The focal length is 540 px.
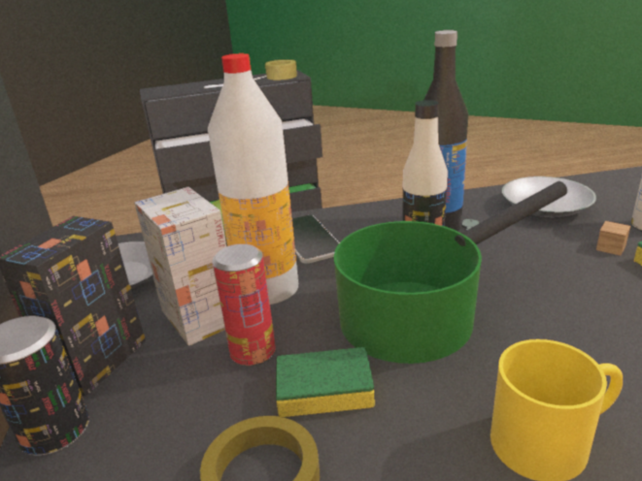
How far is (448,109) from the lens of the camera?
768 millimetres

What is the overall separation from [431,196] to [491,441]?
0.335 meters

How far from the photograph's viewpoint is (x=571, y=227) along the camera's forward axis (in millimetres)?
852

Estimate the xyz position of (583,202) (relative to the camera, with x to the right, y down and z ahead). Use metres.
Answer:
(0.443, -0.065, 0.899)

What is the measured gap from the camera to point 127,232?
7.859 feet

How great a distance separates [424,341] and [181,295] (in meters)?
0.281

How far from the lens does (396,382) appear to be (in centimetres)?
57.3

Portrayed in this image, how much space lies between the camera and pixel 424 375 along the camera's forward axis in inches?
22.80

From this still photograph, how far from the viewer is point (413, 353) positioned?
0.590 meters

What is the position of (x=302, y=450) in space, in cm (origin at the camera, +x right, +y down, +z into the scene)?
(-1.6, 18.6, 47.4)

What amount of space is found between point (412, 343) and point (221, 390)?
0.697 feet

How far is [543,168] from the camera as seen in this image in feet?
8.979

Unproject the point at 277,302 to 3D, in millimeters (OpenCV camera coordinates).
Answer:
(-59, 83, 721)

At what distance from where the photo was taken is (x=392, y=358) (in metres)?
0.599

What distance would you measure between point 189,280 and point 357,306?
19.5 cm

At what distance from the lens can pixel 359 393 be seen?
53.3 cm

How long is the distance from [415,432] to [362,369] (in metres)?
0.080

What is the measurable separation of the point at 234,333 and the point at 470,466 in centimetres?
27.5
